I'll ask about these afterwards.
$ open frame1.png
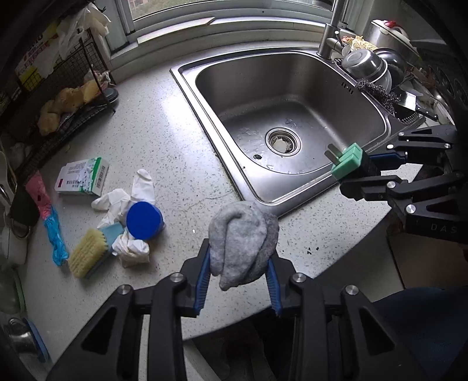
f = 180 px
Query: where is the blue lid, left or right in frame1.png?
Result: left
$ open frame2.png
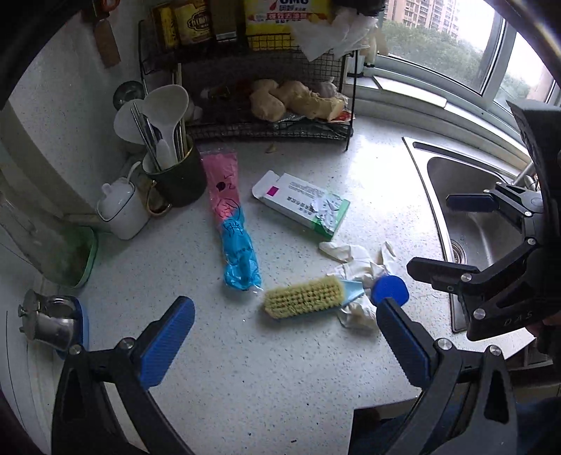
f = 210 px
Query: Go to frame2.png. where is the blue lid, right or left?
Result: right
